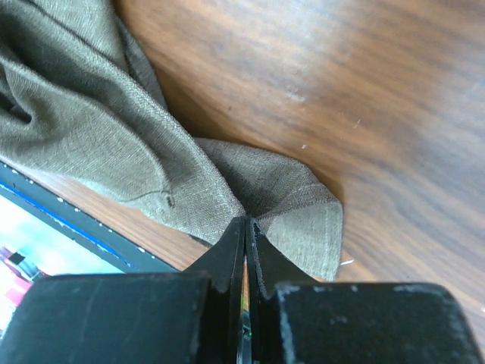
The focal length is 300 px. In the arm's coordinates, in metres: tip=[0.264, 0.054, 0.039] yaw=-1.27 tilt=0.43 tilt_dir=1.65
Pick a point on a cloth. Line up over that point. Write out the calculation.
Cloth: at (85, 117)
Where the gripper would land: (261, 194)
Offset right in the image ≈ -0.097 m
Offset up in the image ≈ 0.033 m
Image right, in the arm's axes = (cos(yaw), sin(yaw)) = (cos(-1.27), sin(-1.27)) = (0.296, -0.955)
Image up, in the arm's axes = (-sin(yaw), cos(yaw)) = (0.955, 0.296)
Move = offset right * image right + offset up * image up = -0.097 * (0.296, -0.955) + 0.033 * (0.955, 0.296) = (0.003, 0.102) m
New position = tip + move = (0.264, 0.054) + (0.003, 0.102) = (0.267, 0.156) m
Length of the move = sqrt(0.003^2 + 0.102^2) = 0.102 m
Lined up before moving (within 0.02 m)? 0.102 >= 0.02, so no
